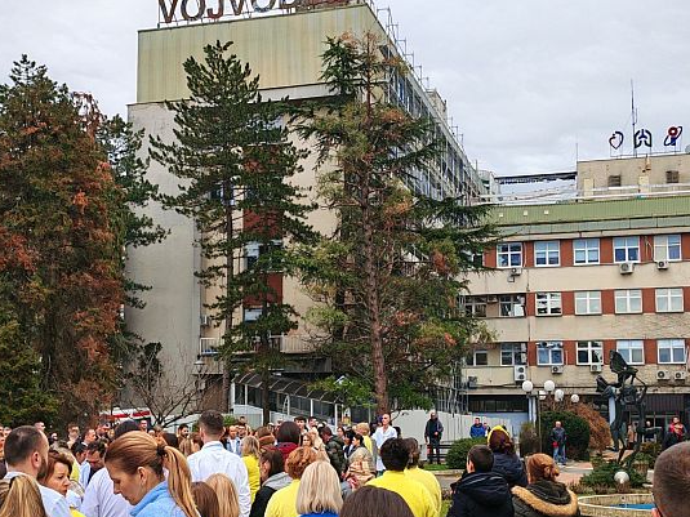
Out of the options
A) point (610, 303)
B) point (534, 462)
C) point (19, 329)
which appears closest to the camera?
point (534, 462)

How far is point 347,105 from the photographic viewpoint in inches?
1482

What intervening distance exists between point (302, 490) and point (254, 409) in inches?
1643

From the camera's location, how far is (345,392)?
117 feet

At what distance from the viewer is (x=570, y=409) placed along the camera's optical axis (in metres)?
43.5

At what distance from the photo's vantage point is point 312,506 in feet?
18.7

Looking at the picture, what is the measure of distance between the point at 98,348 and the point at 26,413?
6311 millimetres

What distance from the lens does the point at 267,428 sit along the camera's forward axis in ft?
39.0

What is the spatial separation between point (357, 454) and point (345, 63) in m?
28.2

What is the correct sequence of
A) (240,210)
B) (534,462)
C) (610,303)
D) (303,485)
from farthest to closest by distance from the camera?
(610,303), (240,210), (534,462), (303,485)

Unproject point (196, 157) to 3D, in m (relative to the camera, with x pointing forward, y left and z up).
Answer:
(43.83, 7.14, 4.84)

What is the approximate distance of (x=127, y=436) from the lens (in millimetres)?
4654

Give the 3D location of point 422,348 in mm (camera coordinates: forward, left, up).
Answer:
(35527, -3033, -3543)

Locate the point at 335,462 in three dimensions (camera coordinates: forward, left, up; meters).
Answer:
(12.25, 0.12, -2.77)

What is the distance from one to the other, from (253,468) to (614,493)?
13.7m

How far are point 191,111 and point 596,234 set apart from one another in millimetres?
26227

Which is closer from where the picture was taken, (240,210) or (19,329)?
(19,329)

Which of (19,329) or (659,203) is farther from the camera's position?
(659,203)

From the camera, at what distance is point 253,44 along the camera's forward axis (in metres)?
53.2

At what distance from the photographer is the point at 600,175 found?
69499 millimetres

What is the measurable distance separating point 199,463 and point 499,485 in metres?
2.83

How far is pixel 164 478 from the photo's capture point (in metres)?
4.61

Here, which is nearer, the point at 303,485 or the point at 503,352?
the point at 303,485
